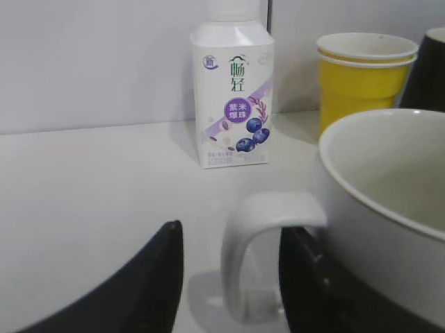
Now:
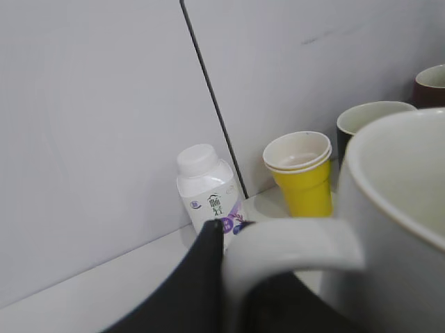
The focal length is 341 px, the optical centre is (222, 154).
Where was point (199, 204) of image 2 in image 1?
[215, 63]
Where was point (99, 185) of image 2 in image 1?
[83, 17]
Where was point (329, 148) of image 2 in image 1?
[415, 53]
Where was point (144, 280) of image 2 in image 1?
[108, 158]
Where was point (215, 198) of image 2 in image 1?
[241, 63]
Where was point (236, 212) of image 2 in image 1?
[261, 98]
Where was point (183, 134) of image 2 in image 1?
out of view
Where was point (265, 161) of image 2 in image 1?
[320, 47]
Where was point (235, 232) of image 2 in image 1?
[249, 128]
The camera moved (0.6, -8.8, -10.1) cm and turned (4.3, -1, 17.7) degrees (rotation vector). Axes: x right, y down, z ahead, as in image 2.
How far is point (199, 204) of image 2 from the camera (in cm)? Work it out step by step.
Same point in image 1: (215, 63)
Lens distortion: small
With the camera's turn undone = (215, 63) rotated by (-4.3, 1, -17.7) degrees = (198, 95)
Parallax in y = 95 - 204 = -109 px
Pixels from centre = 95 - 154 = -59 px
Depth = (focal length * move down - pixels from centre * move ahead) / parallax = (341 * (-8.8) - (-59) * (-10.1)) / (-109) = (-3000.8 - 595.9) / (-109) = -3596.7 / (-109) = 33.0 cm
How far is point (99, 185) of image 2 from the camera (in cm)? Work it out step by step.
Same point in image 1: (83, 17)
Lens distortion: small
With the camera's turn undone = (83, 17) rotated by (-4.3, 1, -17.7) degrees = (63, 92)
Parallax in y = 92 - 185 = -93 px
Pixels from centre = 92 - 154 = -62 px
Depth = (focal length * move down - pixels from centre * move ahead) / parallax = (341 * (-8.8) - (-62) * (-10.1)) / (-93) = (-3000.8 - 626.2) / (-93) = -3627 / (-93) = 39.0 cm
